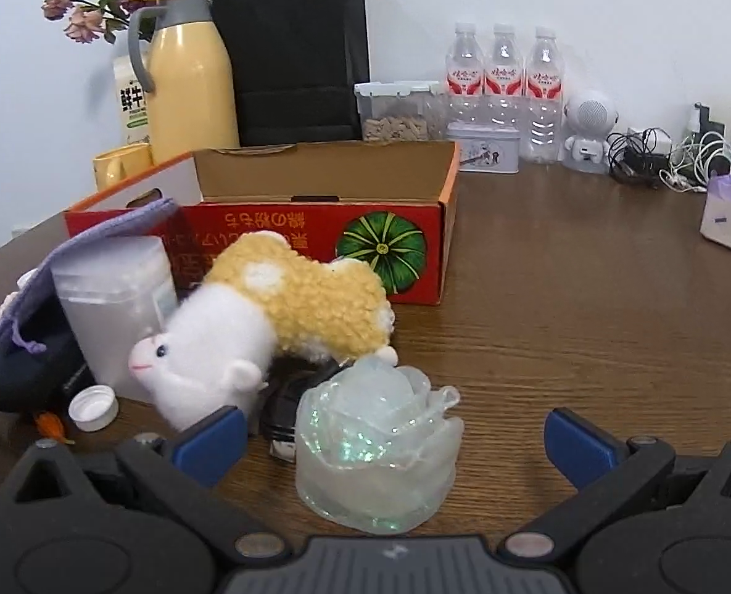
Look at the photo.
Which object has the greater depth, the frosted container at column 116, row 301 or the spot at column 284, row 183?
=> The spot at column 284, row 183, it's more distant.
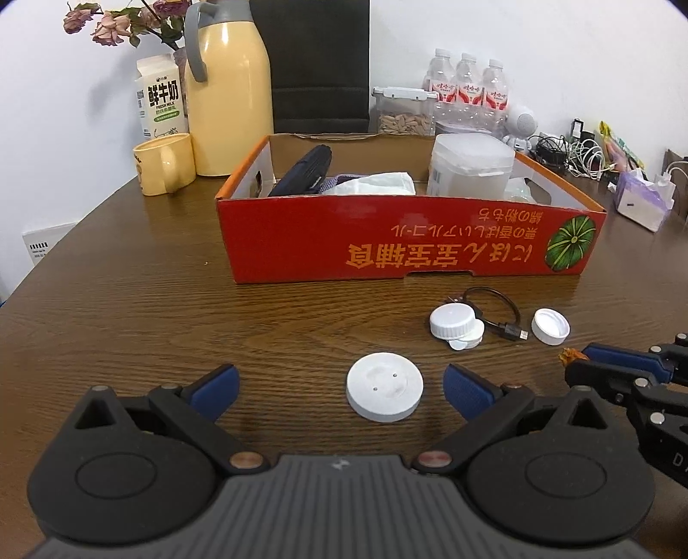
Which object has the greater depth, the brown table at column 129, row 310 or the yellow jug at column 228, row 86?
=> The yellow jug, it's more distant.
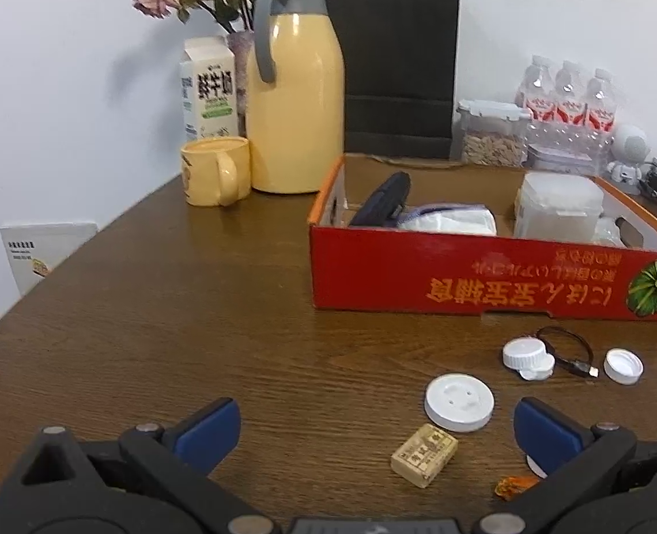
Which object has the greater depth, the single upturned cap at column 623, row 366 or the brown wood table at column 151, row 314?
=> The brown wood table, it's more distant.
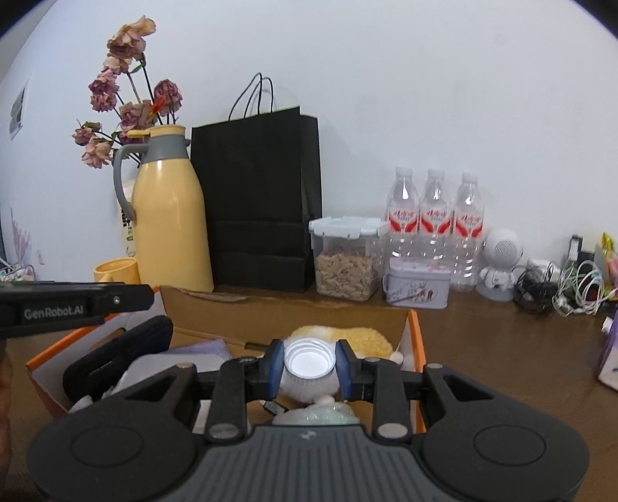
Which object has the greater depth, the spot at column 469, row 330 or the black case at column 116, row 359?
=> The spot at column 469, row 330, it's more distant.
